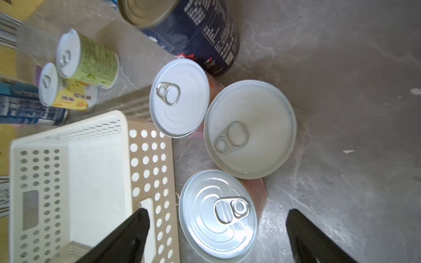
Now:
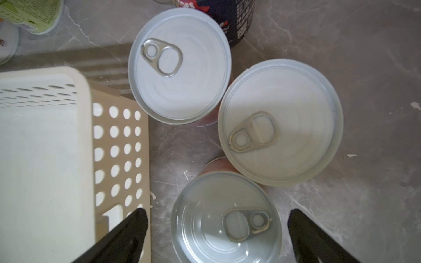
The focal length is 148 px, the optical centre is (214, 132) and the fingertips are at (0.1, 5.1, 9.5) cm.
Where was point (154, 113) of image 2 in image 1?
[165, 132]
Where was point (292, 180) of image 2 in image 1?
[262, 173]
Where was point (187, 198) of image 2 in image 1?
[188, 192]
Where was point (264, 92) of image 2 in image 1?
[235, 106]
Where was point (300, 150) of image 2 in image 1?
[266, 148]
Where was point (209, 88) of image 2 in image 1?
[197, 109]
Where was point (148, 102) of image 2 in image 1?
[162, 124]
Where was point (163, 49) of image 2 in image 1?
[168, 88]
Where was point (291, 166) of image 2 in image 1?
[260, 161]
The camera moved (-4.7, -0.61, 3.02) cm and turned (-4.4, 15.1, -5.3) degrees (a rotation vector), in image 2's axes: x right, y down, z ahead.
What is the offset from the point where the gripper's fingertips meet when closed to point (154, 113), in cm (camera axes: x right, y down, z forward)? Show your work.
Match in image 1: (165, 132)
Lens distortion: small
Corrected for the turn = (165, 132) rotated by (4.4, -15.1, 5.3) degrees = (117, 113)
Disparity in x = 117 - 154 = -37 px
Pixels from centre = 117 - 214 = -97 px
Depth = (focal length · move right - pixels from centre · move ahead) / disparity = (148 · (-4.7) - (-97) · 3.02) / (-37) = (-695.6 - (-292.94)) / (-37) = -402.66 / (-37) = 10.9 cm
Right of the camera = (x - centre x) · depth / focal length = (154 - 214) · 10.9 / 148 = -4.4 cm
Down from the camera = (y - centre y) · depth / focal length = (113 - 132) · 10.9 / 148 = -1.4 cm
From the fingertips = (right, down, depth) - fingertips = (-4.4, -1.4, 10.9) - (0.1, 5.1, 9.5) = (-4.5, -6.5, 1.4) cm
Between the fingers? no
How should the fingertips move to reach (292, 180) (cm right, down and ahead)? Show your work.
Match in image 1: (262, 173)
Lens distortion: small
Corrected for the turn = (262, 173) rotated by (4.4, -15.1, 5.3) degrees = (218, 162)
Disparity in x = 218 - 292 = -74 px
Pixels from centre = 218 - 214 = 4 px
Depth = (focal length · move right - pixels from centre · move ahead) / disparity = (148 · (-4.7) - 4 · 3.02) / (-74) = (-695.6 - 12.08) / (-74) = -707.68 / (-74) = 9.6 cm
Right of the camera ≈ 5.0 cm
Down from the camera ≈ 2.9 cm
From the fingertips = (right, down, depth) - fingertips = (5.0, 2.9, 9.6) - (0.1, 5.1, 9.5) = (4.9, -2.2, 0.1) cm
Between the fingers? no
